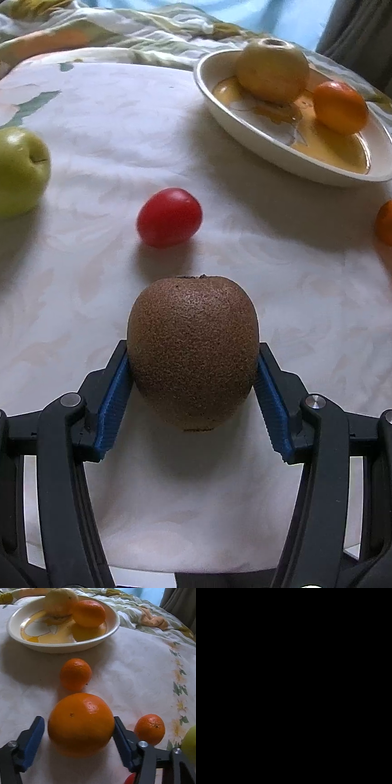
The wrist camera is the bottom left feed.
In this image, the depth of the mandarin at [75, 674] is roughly 13.0 cm.
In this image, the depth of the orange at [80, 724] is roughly 8.8 cm.
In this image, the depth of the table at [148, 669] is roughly 19.4 cm.
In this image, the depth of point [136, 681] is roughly 17.7 cm.
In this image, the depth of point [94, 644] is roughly 17.4 cm.
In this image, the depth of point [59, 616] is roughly 21.6 cm.
